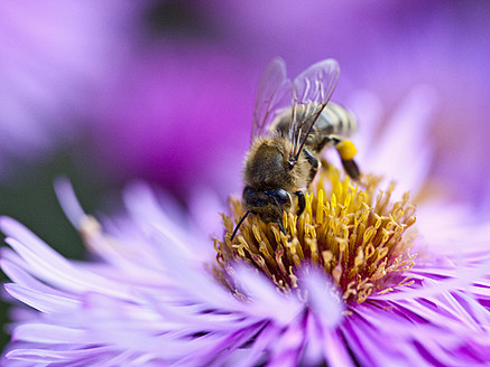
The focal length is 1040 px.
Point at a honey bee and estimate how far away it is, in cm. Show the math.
Location: (292, 139)
Endpoints: (231, 240), (323, 60)
Size in the image = sqrt((323 - 231)^2 + (240 - 60)^2) = 202 px
Actual size: about 1.5 cm
Distance from the camera = focal length * actual size / size in the image = 1040 * 1.5 / 202 = 7.7 cm
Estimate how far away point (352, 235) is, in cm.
7.6
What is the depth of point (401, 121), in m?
0.103
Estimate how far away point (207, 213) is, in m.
0.106
